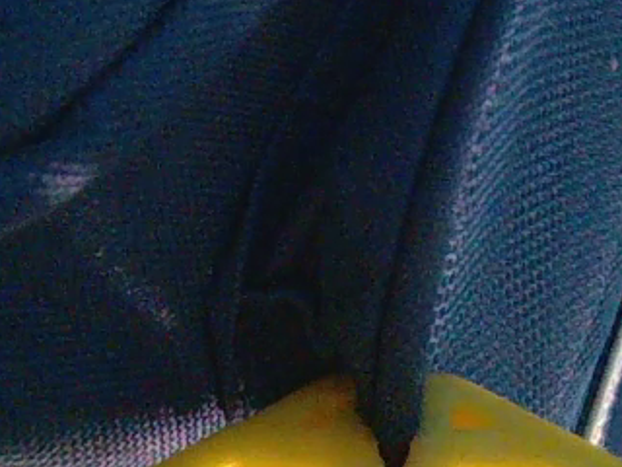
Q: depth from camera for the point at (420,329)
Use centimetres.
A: approximately 8.1cm
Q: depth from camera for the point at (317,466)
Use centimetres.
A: approximately 7.3cm
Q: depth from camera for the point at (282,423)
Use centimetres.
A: approximately 8.0cm
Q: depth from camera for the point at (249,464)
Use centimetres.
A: approximately 7.4cm
